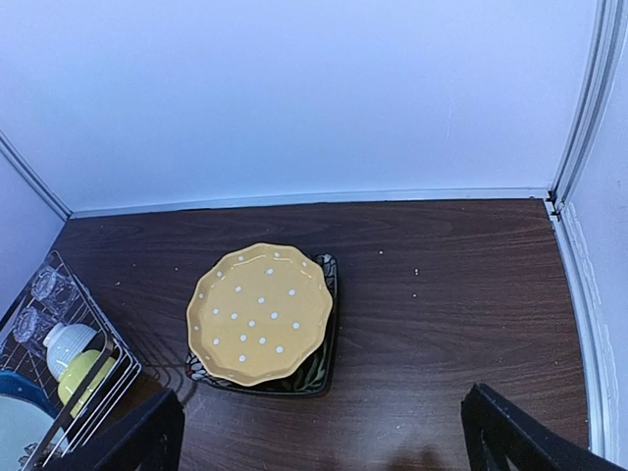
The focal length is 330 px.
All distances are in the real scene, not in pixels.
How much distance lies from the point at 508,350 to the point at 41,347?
687 mm

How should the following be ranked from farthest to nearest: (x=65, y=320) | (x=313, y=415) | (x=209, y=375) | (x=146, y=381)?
(x=65, y=320)
(x=146, y=381)
(x=209, y=375)
(x=313, y=415)

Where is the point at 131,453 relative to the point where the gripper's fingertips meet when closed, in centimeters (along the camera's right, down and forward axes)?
(-4.8, 0.0, -3.2)

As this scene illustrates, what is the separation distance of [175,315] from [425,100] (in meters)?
0.482

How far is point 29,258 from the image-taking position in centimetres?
65.4

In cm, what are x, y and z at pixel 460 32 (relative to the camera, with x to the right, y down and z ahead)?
(17.0, -24.0, 32.4)

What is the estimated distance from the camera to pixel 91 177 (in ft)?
2.114

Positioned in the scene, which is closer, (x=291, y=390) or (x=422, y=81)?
(x=291, y=390)

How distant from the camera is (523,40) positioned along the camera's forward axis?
0.307 metres

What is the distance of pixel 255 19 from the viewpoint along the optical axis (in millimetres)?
352

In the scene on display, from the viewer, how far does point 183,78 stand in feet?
1.420

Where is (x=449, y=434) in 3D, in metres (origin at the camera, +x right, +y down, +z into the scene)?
(0.143, 0.219, 0.299)

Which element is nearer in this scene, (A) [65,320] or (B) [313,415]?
(B) [313,415]

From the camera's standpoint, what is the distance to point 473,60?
347 mm

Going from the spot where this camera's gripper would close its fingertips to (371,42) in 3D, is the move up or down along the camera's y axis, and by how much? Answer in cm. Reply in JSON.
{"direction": "up", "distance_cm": 28.8}

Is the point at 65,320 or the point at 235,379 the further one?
the point at 65,320

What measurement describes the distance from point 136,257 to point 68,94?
348 millimetres

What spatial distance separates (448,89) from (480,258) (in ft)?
0.761

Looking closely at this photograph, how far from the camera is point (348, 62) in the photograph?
0.386 metres

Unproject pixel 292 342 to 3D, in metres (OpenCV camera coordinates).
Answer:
(-0.031, 0.131, 0.383)

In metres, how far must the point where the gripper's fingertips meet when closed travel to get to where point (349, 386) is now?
0.298

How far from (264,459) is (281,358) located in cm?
12.7

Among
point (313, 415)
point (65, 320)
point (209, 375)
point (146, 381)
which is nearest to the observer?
point (313, 415)

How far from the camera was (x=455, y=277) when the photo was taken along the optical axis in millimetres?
415

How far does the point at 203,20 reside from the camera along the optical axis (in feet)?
1.170

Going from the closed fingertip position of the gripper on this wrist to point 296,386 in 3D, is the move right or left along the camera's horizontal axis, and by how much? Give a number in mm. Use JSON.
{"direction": "left", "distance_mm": 26}

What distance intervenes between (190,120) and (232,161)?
0.103 meters
